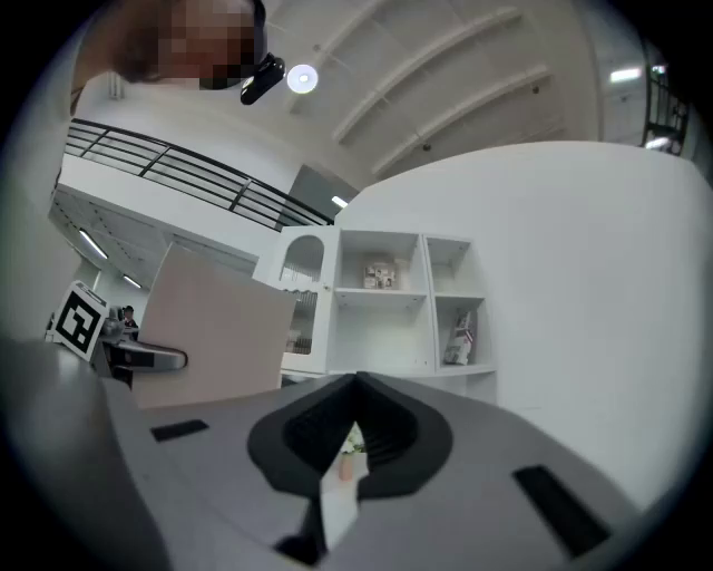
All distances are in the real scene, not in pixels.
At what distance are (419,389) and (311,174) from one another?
14.178 feet

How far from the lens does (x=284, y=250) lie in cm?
73.9

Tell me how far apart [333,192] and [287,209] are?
170.2 centimetres

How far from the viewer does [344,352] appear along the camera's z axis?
798 millimetres

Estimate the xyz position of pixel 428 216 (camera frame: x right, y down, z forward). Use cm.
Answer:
(55.6, -53.5, 120.1)

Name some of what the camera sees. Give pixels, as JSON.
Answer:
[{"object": "flat box", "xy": [213, 330]}]

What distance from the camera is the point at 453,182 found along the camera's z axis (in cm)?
115.9

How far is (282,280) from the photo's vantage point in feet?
2.244

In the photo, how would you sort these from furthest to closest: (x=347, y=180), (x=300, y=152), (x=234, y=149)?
(x=347, y=180), (x=300, y=152), (x=234, y=149)

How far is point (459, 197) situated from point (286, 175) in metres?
3.088

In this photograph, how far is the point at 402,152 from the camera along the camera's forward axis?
364.3cm

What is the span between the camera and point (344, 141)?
3.621 m

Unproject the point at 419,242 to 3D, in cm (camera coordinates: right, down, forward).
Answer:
(30.4, -21.0, 77.9)

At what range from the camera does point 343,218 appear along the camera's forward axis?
2.492 meters

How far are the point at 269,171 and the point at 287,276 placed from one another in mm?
3021

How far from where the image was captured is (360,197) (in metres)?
2.364

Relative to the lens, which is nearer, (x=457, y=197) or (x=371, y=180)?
(x=457, y=197)

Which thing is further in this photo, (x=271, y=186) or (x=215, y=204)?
(x=271, y=186)
